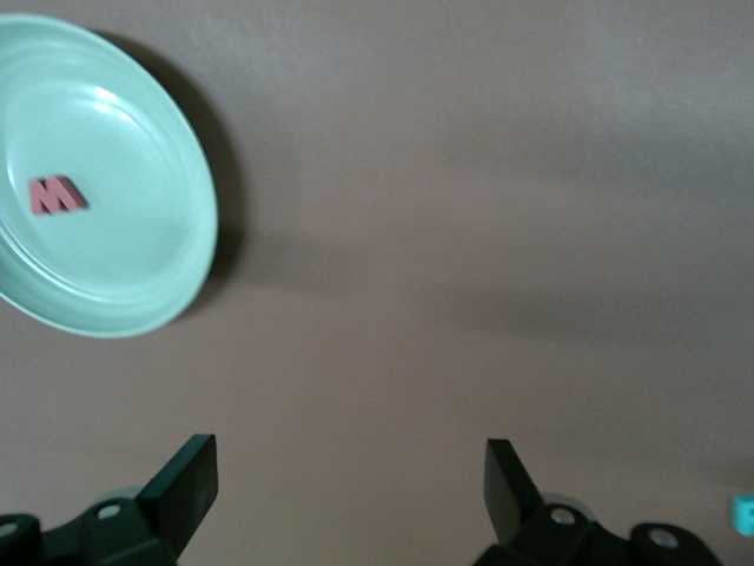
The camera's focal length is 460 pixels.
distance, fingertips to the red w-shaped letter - 11.1 inches
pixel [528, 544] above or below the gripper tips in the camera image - Below
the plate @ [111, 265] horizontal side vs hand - Left
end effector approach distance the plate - 6.5 inches
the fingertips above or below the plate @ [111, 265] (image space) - Below
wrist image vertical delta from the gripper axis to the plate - 2.5 inches up
